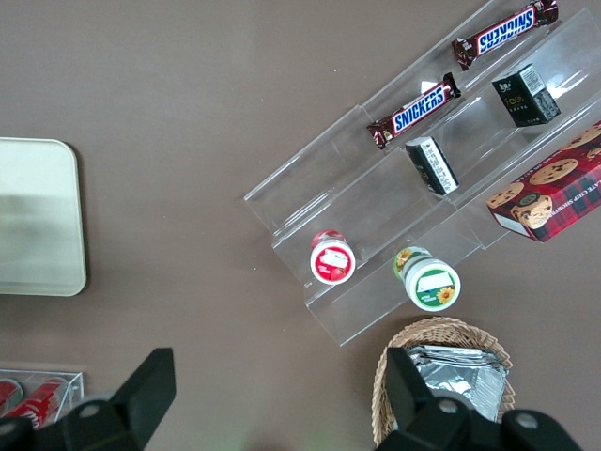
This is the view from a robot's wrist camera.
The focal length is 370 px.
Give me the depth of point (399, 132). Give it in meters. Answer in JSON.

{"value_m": 0.503}

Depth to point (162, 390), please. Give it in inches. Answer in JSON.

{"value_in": 5.1}

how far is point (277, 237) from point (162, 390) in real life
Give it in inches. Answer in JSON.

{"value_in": 18.3}

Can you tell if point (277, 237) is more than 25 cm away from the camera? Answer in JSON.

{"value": true}

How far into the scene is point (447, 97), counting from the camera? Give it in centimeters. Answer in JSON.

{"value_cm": 49.0}

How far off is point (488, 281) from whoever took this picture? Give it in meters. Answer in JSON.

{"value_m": 0.629}

